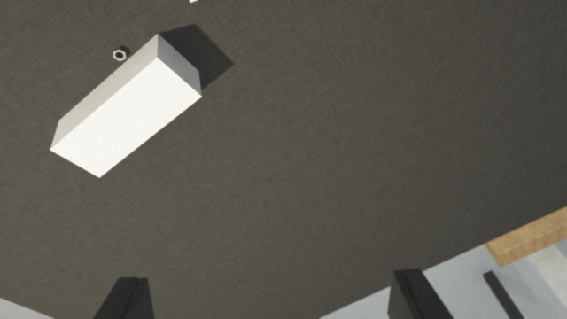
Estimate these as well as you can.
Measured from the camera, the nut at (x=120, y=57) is 35 cm away.
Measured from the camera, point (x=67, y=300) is 57 cm away.
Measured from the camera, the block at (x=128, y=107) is 34 cm away.
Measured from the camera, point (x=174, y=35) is 35 cm away.
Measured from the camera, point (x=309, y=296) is 71 cm away.
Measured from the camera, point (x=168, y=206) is 49 cm away.
